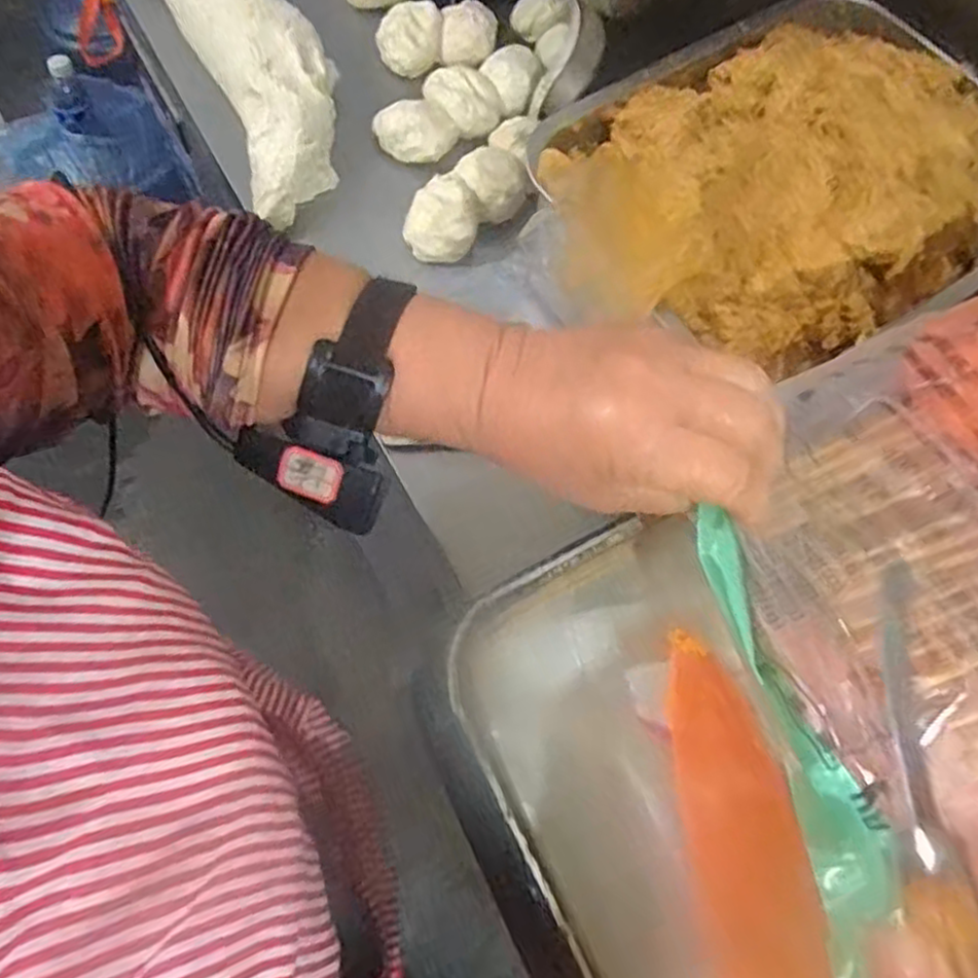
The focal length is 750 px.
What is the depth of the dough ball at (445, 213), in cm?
65.7
